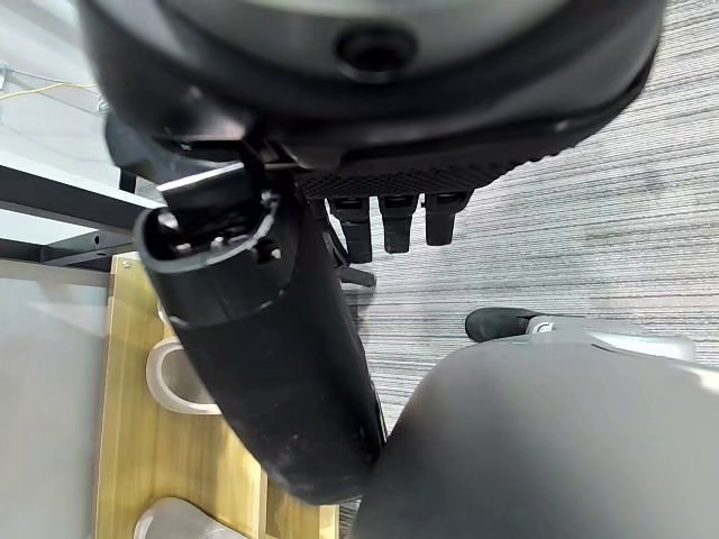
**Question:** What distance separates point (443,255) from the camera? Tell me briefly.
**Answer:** Roughly 63.0 centimeters.

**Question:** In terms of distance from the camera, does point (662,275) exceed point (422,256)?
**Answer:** No

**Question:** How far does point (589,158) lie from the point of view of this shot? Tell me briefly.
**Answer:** About 54.9 centimeters from the camera.

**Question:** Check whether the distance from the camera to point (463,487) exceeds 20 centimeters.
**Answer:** No

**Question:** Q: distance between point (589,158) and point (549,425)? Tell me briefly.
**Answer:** Somewhere around 60.9 centimeters.

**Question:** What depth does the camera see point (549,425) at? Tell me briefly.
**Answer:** I'd estimate 9.0 centimeters.

